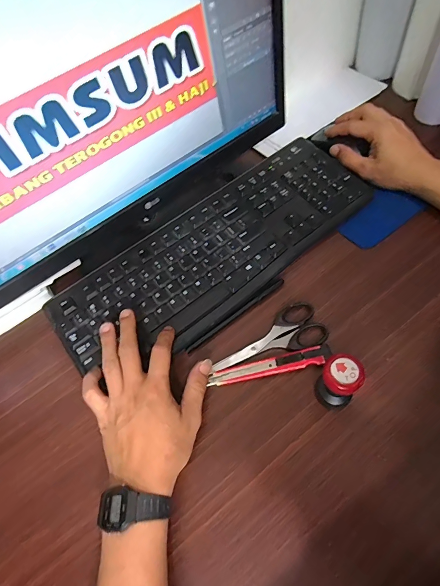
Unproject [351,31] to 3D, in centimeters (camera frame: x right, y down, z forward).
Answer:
(22.9, -45.6, 60.9)

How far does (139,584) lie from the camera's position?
26.7 centimetres

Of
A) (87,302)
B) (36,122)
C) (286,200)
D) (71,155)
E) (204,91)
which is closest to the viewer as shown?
(36,122)

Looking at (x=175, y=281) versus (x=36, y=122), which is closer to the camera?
(x=36, y=122)

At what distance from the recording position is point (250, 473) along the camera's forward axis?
34.4 cm

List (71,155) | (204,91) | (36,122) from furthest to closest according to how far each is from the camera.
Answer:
(204,91) > (71,155) > (36,122)

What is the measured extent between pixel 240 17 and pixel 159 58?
98 mm

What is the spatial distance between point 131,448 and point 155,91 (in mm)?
343

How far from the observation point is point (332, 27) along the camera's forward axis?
0.624 m

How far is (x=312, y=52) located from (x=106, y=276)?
597 millimetres

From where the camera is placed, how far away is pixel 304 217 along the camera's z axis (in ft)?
1.537

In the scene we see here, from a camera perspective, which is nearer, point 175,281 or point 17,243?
point 17,243

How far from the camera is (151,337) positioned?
0.407m

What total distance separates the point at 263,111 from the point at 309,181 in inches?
4.45

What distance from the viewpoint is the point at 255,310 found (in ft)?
1.415

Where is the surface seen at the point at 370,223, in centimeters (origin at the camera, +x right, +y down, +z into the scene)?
(20.4, -9.5, 47.3)

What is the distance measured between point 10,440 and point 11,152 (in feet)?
1.004

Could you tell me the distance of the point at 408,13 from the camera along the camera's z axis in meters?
0.527

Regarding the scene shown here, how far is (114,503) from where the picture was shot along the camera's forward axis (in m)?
0.295

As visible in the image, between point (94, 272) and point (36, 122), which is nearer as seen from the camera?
point (36, 122)

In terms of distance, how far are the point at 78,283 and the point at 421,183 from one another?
0.462 metres

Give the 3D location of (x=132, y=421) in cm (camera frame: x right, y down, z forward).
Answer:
(-8.3, 12.3, 33.2)

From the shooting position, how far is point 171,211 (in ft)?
1.944
